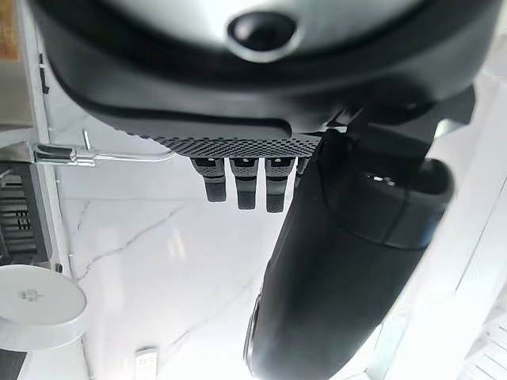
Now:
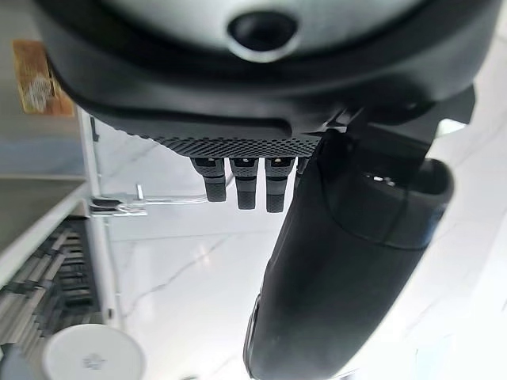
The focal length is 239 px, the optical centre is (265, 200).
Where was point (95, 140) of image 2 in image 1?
[45, 92]
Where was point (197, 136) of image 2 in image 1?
on the gripper
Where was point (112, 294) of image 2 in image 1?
[62, 250]
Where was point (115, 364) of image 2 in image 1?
[53, 300]
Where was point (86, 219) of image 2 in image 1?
[31, 164]
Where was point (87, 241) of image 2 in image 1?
[32, 187]
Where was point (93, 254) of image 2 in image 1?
[40, 203]
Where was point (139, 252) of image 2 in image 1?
[93, 213]
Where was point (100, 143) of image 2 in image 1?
[50, 96]
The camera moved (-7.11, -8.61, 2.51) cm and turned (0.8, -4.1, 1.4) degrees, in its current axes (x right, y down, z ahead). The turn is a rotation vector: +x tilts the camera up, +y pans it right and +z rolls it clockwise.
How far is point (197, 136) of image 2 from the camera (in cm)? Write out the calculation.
In image 1: it moves with the camera, so can't triangulate
Depth by eye ≈ 7.2 cm
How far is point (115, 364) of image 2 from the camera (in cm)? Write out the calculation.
In image 1: (53, 300)
Lens distortion: small
Without the rotation = (53, 300) rotated by (-0.8, 4.1, -1.4) degrees = (83, 303)
Disparity in y = 303 - 364 = -61 px
Pixels from centre = 303 - 200 = 103 px
Depth = (focal length * move down - pixels from centre * move ahead) / disparity = (239 * (-8.61) - 103 * 2.51) / (-61) = (-2057.79 - 258.53) / (-61) = -2316.32 / (-61) = 38.0 cm
